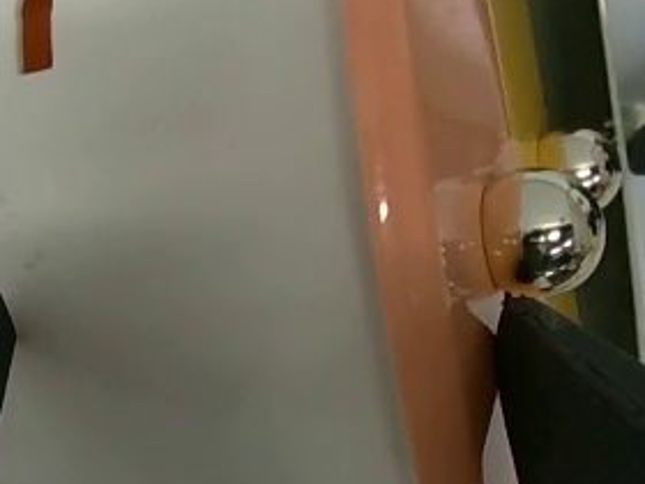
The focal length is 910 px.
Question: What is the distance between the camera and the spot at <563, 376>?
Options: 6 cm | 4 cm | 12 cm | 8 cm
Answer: 12 cm

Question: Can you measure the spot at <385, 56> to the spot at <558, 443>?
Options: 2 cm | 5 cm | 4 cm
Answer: 5 cm

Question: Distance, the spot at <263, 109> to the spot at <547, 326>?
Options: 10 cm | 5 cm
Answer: 5 cm

